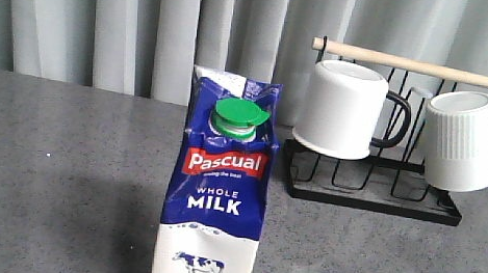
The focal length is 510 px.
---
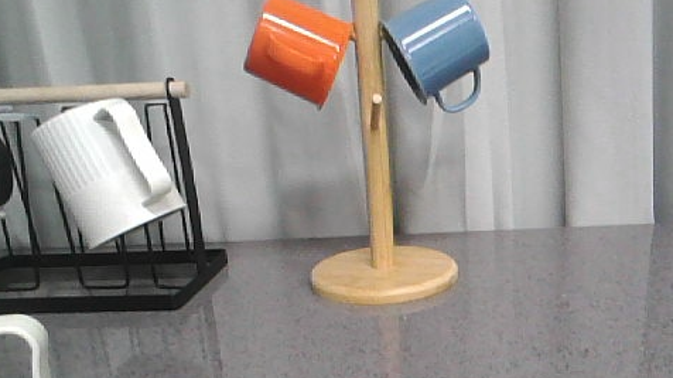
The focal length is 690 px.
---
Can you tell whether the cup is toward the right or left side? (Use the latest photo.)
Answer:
left
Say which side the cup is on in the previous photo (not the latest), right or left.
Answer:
right
